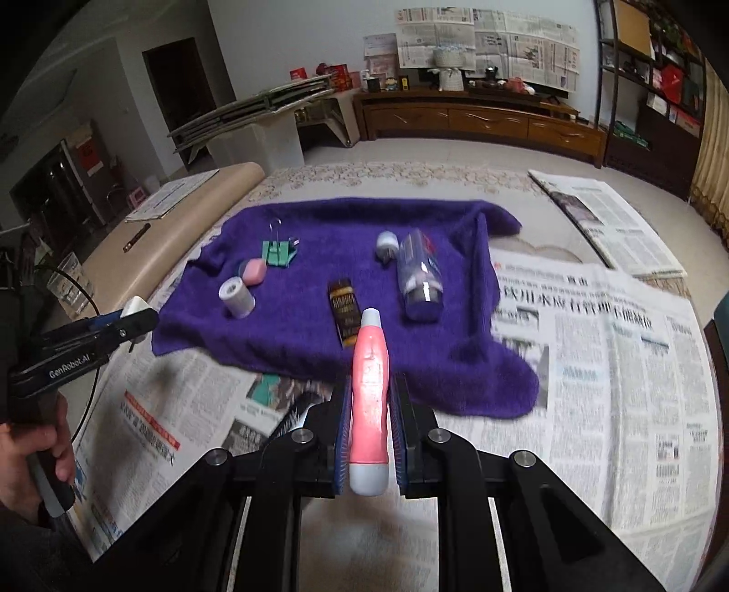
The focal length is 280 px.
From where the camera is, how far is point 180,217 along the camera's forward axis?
0.408 m

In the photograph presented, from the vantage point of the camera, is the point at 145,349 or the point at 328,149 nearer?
the point at 145,349

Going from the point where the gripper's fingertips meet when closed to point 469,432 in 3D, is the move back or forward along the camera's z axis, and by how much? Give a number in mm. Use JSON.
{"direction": "forward", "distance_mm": 43}

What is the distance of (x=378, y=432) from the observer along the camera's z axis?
0.104 metres

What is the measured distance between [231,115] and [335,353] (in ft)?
4.840

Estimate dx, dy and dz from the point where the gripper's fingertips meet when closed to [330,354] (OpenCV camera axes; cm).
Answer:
(-2.8, -0.7, 6.0)

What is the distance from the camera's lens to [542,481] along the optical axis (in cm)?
5.1

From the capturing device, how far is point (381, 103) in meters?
1.605

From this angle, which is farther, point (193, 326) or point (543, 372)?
point (193, 326)

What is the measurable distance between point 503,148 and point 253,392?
2.006m

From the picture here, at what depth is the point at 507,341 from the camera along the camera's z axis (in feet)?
0.696

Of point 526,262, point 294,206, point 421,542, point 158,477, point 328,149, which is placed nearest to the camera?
point 421,542

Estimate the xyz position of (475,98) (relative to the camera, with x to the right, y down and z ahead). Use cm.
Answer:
(69.5, -140.6, 136.0)

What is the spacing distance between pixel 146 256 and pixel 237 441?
0.364m

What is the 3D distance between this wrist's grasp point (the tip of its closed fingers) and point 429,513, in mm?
100

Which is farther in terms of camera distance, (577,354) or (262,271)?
(262,271)

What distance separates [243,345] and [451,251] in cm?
22.1

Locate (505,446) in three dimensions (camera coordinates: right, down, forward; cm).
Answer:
(9.3, 9.3, 16.0)

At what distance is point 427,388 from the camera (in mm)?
176

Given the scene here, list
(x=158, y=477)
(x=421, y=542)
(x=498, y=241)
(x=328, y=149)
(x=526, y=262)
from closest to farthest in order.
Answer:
(x=421, y=542), (x=158, y=477), (x=526, y=262), (x=498, y=241), (x=328, y=149)

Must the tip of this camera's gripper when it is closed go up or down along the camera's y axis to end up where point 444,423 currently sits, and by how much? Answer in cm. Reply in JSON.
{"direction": "down", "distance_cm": 4.2}

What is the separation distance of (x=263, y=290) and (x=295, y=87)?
140.4 cm

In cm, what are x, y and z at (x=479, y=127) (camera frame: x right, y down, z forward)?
(74.0, -124.8, 150.2)

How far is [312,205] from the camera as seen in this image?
0.340 metres

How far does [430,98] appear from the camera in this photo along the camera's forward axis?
1502mm

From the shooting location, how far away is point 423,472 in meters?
0.063

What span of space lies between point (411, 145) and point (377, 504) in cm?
197.7
